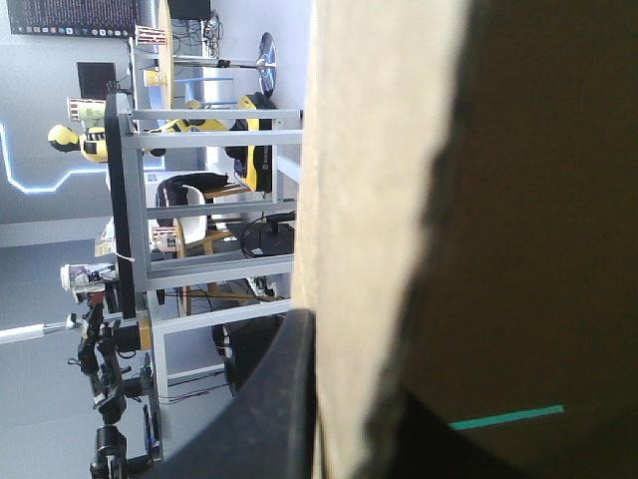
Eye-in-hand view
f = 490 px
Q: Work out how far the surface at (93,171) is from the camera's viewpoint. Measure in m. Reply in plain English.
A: Its depth is about 6.09 metres.
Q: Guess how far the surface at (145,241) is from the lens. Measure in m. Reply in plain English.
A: 2.00 metres, roughly.
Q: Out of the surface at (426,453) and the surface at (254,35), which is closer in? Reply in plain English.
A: Should be the surface at (426,453).
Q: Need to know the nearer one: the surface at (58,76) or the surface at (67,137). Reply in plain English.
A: Looks like the surface at (67,137).
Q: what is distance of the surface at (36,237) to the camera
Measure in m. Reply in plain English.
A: About 6.13 metres from the camera.
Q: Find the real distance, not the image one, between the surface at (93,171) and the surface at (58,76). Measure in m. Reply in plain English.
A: 1.15 metres or so.
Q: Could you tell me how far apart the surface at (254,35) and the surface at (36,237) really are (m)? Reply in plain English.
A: My estimate is 4.08 metres.
